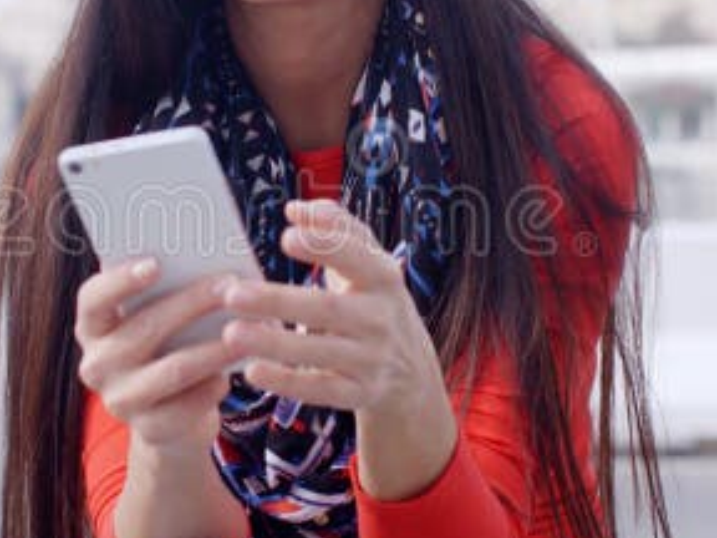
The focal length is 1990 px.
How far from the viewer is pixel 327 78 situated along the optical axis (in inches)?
89.2

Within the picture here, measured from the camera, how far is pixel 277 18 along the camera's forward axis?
2.24 m

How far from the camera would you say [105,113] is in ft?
7.45

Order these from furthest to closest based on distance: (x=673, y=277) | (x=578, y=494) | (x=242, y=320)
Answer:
(x=673, y=277) > (x=578, y=494) > (x=242, y=320)

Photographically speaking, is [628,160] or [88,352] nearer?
[88,352]

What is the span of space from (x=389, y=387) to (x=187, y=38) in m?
0.74

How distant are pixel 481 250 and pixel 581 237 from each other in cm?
12

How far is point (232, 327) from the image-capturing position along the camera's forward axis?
1.60m

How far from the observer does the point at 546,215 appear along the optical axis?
2.07m

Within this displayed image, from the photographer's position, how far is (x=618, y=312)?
2.22m

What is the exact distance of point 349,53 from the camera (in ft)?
7.39

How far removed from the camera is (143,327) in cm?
166

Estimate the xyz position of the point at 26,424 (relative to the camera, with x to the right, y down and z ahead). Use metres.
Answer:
(-0.38, 0.18, 2.30)

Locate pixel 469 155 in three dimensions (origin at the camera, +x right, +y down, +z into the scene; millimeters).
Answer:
(114, -117, 2070)

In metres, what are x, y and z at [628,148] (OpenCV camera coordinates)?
(0.29, -0.13, 2.15)

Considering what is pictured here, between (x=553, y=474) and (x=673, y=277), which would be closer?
(x=553, y=474)

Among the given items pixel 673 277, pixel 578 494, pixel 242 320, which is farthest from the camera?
pixel 673 277

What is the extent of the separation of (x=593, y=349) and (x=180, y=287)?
0.65 metres

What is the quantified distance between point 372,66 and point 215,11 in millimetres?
235

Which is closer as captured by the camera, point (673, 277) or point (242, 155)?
point (242, 155)

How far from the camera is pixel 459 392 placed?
2013 millimetres

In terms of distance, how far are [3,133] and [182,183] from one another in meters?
40.4

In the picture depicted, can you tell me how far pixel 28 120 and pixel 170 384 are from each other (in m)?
0.73
